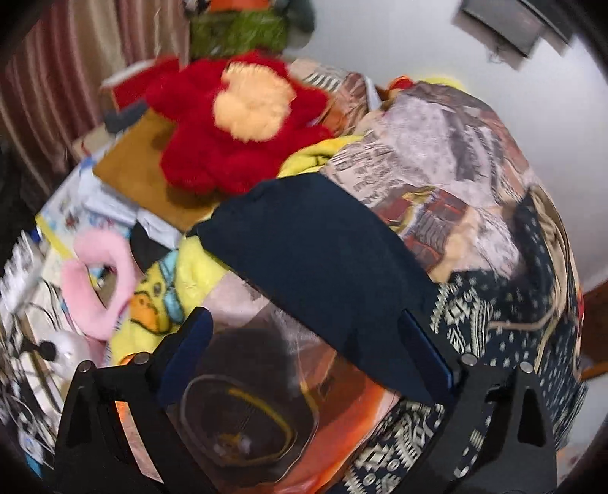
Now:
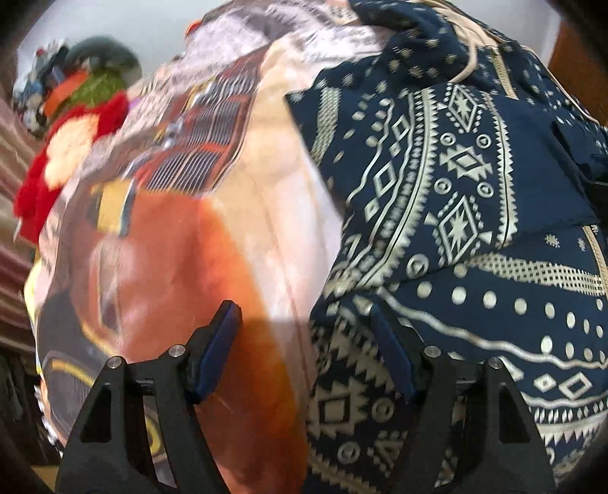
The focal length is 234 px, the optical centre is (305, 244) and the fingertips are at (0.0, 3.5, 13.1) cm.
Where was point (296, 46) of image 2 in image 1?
[478, 230]
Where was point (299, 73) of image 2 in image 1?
[467, 254]
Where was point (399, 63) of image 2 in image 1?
[512, 299]
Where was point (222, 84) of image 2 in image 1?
[429, 220]
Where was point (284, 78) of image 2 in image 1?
[458, 253]
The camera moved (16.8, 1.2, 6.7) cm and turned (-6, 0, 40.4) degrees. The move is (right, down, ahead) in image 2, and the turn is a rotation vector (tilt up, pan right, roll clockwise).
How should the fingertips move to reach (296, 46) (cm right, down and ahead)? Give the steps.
Same point in image 1: (478, 230)
Lens distortion: too large to triangulate
Depth ≈ 17.5 cm
Right of the camera ≈ -0.9 cm
Down from the camera ≈ -20.3 cm
From the fingertips = (right, down, depth) − fingertips = (-0.9, -20.3, 17.5) − (0.0, 3.5, 13.1) = (-0.9, -23.8, 4.4) cm
If I closed now, would that point be between the fingertips? no
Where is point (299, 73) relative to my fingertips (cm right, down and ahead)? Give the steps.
Same point in image 1: (467, 254)
Lens distortion: too large to triangulate
Depth ≈ 17.9 cm
Right of the camera ≈ -0.6 cm
Down from the camera ≈ -16.3 cm
From the fingertips = (right, down, depth) − fingertips = (-0.6, -16.3, 17.9) − (0.0, 3.5, 13.1) = (-0.6, -19.8, 4.8) cm
If I closed now, would that point be between the fingertips? no
